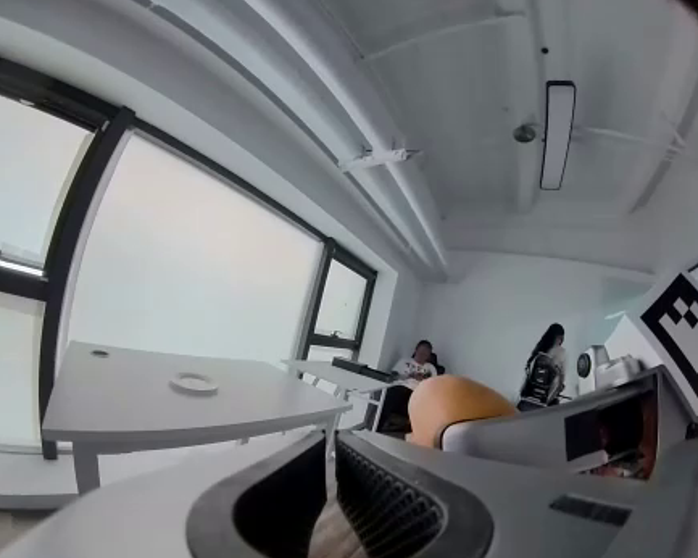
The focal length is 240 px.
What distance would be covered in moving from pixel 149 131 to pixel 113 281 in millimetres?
753

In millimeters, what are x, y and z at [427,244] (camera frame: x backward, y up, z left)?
(-2396, 355, -788)

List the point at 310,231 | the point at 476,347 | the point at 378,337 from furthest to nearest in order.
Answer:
the point at 476,347 > the point at 378,337 > the point at 310,231

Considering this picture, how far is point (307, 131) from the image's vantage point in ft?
4.003

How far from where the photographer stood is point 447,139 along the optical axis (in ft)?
7.985

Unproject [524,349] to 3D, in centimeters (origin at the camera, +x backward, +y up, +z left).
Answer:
(-254.9, -79.8, -216.1)

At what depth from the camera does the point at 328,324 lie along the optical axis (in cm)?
221.1

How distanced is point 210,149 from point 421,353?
2617 mm

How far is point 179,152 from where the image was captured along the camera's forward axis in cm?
104.8

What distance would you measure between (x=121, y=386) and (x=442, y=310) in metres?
3.306

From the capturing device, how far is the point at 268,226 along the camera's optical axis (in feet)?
5.356

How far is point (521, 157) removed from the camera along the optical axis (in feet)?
7.116

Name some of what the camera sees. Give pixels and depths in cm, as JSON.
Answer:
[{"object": "plate", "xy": [194, 383], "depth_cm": 61.4}]

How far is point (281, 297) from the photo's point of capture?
69.69 inches

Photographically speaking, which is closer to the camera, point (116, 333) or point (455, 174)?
point (116, 333)

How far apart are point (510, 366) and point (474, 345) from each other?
512mm

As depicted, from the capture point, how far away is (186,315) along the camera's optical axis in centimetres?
119.1

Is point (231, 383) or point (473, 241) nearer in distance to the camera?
point (231, 383)
